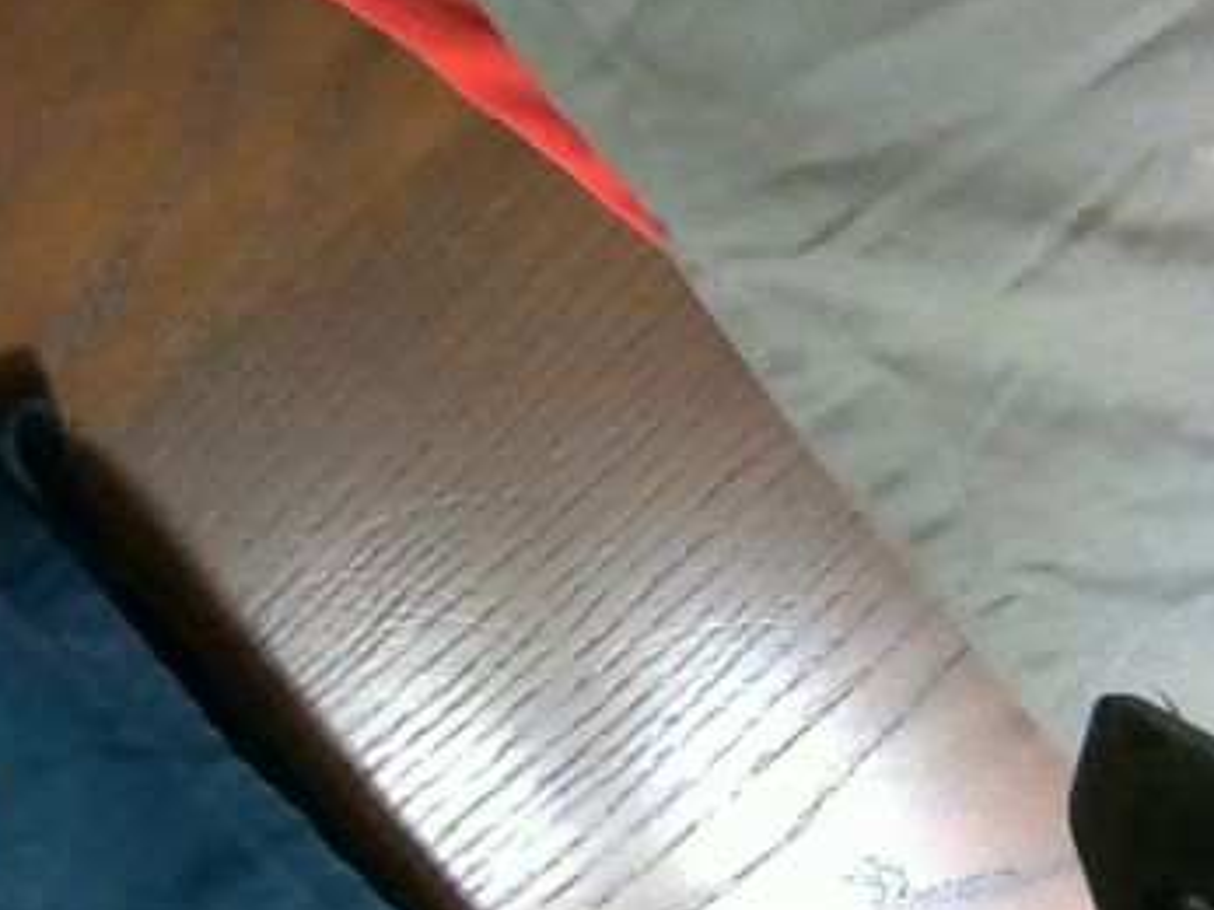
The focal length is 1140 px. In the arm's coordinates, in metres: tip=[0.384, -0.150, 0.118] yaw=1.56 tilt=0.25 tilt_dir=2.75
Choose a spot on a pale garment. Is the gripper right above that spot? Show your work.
Pale garment: at (1152, 211)
Spot straight below the gripper: (449, 435)
Offset right in the image ≈ 0.125 m
Offset up in the image ≈ 0.043 m
Image right, in the arm's axes = (cos(yaw), sin(yaw)) = (cos(1.56), sin(1.56)) = (0.011, 1.000)
Image up, in the arm's axes = (-sin(yaw), cos(yaw)) = (-1.000, 0.011)
Move = offset right × image right + offset up × image up = 0.125 × (0.011, 1.000) + 0.043 × (-1.000, 0.011) = (-0.042, 0.125) m
Target = tip + move = (0.384, -0.150) + (-0.042, 0.125) = (0.342, -0.025) m
Length of the move = √((-0.042)² + 0.125²) = 0.132 m
Lined up (within 0.02 m)? 0.132 ≥ 0.02, so no
